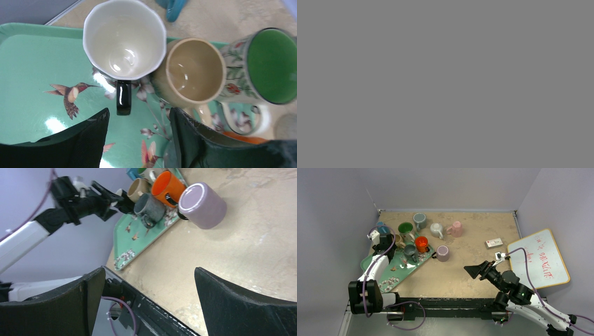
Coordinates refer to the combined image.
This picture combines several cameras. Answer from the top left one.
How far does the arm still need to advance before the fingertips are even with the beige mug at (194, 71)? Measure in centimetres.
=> 10 centimetres
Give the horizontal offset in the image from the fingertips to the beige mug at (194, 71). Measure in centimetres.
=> 8 centimetres right
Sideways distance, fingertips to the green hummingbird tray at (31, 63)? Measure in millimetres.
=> 173 millimetres left
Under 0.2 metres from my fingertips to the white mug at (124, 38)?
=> yes
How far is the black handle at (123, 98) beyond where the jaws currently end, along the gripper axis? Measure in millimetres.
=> 12 millimetres
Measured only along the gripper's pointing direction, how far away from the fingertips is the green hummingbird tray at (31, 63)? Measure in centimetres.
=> 10 centimetres
